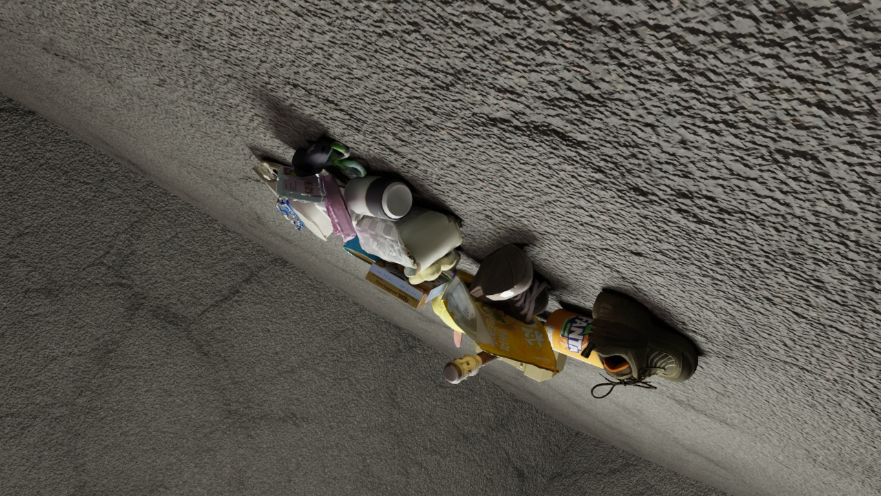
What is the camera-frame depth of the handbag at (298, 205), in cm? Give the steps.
Opposite edges: (278, 163), (325, 240)
Real span parallel to the image plane ≈ 18.8 cm
Span in the image = √((325 - 278)² + (240 - 163)²) = 90 px
Focal length ≈ 630 px
Distance from the camera = focal length · real span / span in the image = 630 · 18.8 / 90 = 131.6 cm
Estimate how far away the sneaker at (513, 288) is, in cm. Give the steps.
Opposite edges: (480, 264), (548, 299)
Real span parallel to the image plane ≈ 12.5 cm
Span in the image = √((548 - 480)² + (299 - 264)²) = 76 px
Distance from the camera = focal length · real span / span in the image = 630 · 12.5 / 76 = 103.6 cm
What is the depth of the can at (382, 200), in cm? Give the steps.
Opposite edges: (343, 190), (412, 203)
Real span parallel to the image plane ≈ 11.0 cm
Span in the image = √((412 - 343)² + (203 - 190)²) = 70 px
Distance from the camera = focal length · real span / span in the image = 630 · 11.0 / 70 = 99.0 cm
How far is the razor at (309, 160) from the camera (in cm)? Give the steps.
Opposite edges: (292, 166), (332, 149)
Real span parallel to the image plane ≈ 6.7 cm
Span in the image = √((332 - 292)² + (166 - 149)²) = 43 px
Distance from the camera = focal length · real span / span in the image = 630 · 6.7 / 43 = 98.2 cm
